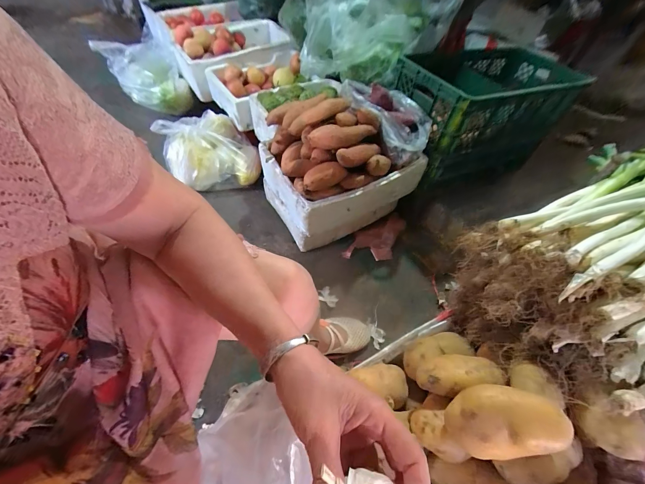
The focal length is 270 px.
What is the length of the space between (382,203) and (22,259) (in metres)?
0.840

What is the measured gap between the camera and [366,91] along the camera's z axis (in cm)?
91.0

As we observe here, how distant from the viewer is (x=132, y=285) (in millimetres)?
325

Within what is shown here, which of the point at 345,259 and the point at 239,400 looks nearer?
the point at 239,400

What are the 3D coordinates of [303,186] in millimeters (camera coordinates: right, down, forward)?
(-48, -141, 693)

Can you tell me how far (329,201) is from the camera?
0.742 meters

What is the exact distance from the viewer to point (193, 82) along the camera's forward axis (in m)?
1.229

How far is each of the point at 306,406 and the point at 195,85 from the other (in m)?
1.429

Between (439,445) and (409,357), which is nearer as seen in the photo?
(439,445)

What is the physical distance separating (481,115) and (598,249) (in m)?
0.567

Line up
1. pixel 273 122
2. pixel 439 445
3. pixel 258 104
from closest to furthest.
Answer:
pixel 439 445 → pixel 273 122 → pixel 258 104

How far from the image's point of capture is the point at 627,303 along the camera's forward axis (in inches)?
13.26

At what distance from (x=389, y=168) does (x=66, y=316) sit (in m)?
0.760

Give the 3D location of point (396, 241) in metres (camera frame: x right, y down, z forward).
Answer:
(0.284, -0.002, 1.048)

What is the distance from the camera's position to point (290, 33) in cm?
126.4

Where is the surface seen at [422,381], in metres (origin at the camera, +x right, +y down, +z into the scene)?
(0.141, 0.195, 0.382)

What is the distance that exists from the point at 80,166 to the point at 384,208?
0.855 metres

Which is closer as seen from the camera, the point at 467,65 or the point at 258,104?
the point at 258,104

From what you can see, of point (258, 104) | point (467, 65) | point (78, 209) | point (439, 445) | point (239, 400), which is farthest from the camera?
point (467, 65)

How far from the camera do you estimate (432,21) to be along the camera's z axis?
92.2 centimetres

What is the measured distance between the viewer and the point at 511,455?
0.307 meters

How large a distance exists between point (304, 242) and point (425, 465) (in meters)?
0.740

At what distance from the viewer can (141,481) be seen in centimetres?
30.7
